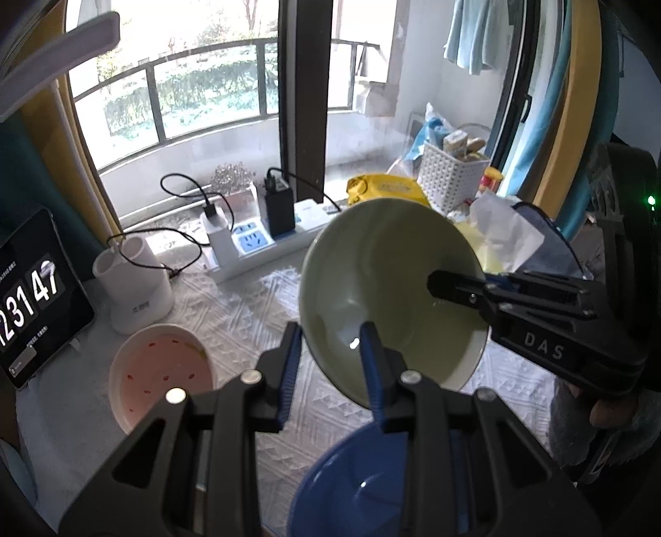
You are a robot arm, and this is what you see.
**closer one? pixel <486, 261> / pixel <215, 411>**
Pixel <215, 411>.

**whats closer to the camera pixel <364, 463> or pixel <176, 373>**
Pixel <364, 463>.

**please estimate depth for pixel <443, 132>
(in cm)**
34.5 cm.

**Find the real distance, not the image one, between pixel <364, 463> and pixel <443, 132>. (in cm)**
44.4 cm.

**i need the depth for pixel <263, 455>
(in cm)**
17.9 cm.

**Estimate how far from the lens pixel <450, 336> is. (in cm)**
14.6 cm.

